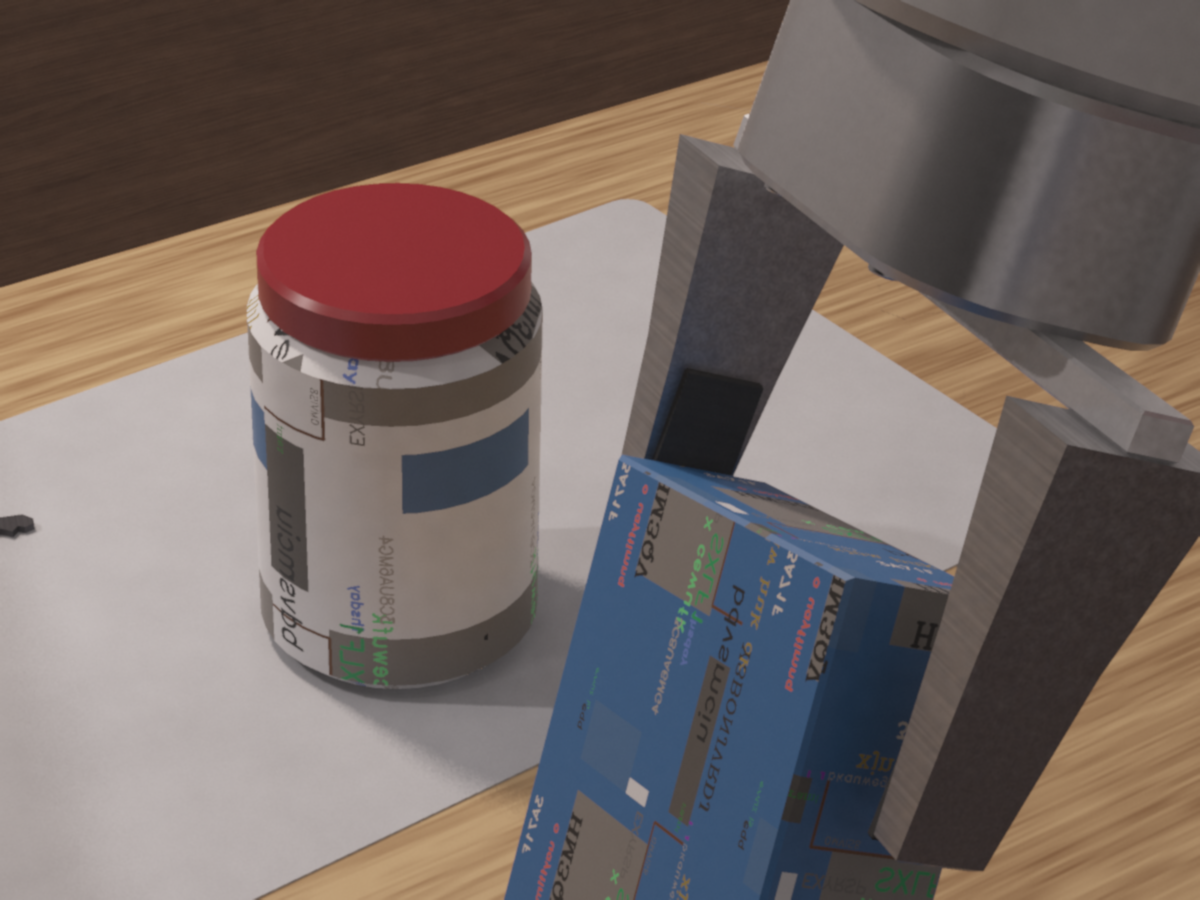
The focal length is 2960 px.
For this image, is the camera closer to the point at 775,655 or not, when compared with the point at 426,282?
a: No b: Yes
b
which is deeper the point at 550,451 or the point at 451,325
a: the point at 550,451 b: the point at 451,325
a
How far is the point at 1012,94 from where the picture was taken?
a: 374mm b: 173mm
a
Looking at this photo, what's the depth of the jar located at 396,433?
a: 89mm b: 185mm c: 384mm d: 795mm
d
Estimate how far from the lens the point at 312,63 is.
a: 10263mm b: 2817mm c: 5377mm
b
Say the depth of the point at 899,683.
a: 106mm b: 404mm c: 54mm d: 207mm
b
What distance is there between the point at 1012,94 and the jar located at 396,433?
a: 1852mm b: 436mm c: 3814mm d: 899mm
b
